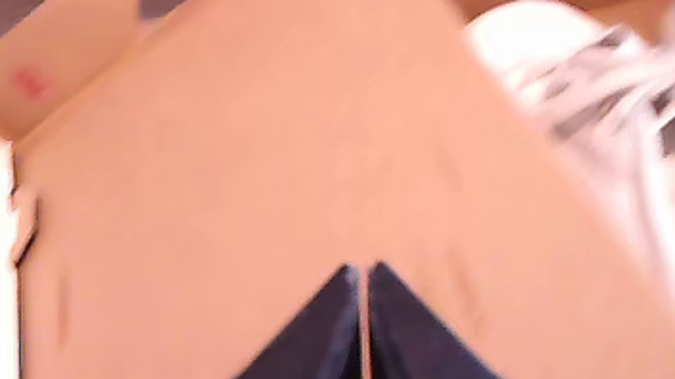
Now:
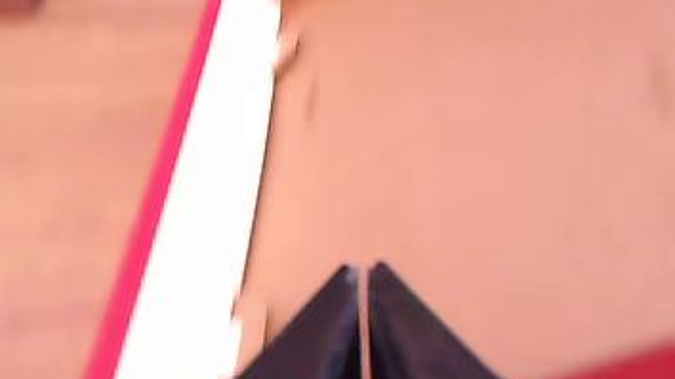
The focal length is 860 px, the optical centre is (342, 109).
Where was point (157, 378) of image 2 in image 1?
out of view
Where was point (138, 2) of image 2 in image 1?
out of view
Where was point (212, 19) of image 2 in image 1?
out of view
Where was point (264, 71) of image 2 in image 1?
out of view
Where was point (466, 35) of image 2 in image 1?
[214, 203]
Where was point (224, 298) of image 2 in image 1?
out of view
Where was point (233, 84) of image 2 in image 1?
out of view
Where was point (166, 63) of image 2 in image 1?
out of view
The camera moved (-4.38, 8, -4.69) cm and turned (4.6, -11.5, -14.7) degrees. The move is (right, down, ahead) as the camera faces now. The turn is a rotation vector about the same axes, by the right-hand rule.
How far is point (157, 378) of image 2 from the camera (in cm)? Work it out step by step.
Match in image 1: out of view, so can't triangulate
Depth ≈ 22.8 cm
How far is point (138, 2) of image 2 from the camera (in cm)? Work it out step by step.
Match in image 1: out of view, so can't triangulate
Depth ≈ 50.6 cm
